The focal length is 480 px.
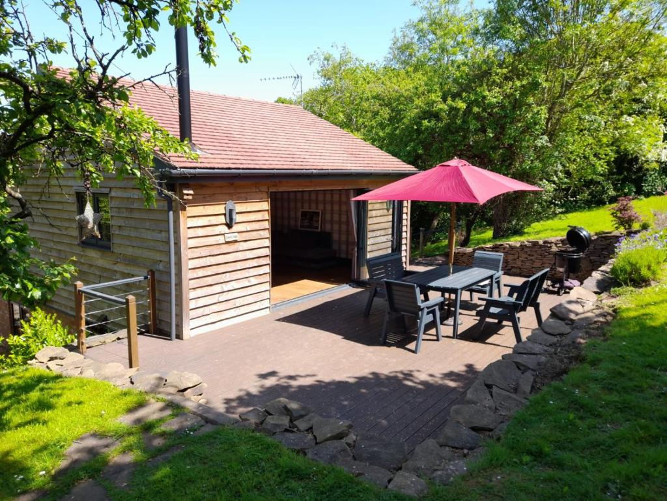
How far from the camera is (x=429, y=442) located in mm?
3895

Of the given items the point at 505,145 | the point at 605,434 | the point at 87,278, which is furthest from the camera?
the point at 505,145

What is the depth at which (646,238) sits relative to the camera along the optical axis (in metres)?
9.48

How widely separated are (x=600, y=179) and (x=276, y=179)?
45.9 feet

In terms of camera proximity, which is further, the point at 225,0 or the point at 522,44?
the point at 522,44

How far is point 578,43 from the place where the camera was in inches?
585

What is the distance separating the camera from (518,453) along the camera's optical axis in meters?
3.56

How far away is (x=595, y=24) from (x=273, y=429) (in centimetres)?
1567

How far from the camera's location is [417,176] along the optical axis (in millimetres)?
8172

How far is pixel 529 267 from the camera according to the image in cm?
1252

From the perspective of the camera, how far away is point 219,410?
5.19 meters

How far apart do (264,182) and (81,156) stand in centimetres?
358

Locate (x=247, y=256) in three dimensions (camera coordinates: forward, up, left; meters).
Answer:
(8.62, -0.11, 1.55)

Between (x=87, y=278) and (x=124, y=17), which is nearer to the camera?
(x=124, y=17)

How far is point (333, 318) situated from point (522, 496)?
19.2 feet

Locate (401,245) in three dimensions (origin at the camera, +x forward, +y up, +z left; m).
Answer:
(12.77, 0.13, -1.81)

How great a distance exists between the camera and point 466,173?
24.2 feet

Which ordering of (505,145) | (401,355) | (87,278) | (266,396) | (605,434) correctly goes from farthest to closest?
1. (505,145)
2. (87,278)
3. (401,355)
4. (266,396)
5. (605,434)

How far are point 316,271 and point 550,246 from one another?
6.09m

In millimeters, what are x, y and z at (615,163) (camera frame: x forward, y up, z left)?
(20594, 3728, -12105)

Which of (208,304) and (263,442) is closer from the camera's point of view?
(263,442)

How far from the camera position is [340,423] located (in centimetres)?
422

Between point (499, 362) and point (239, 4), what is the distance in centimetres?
467
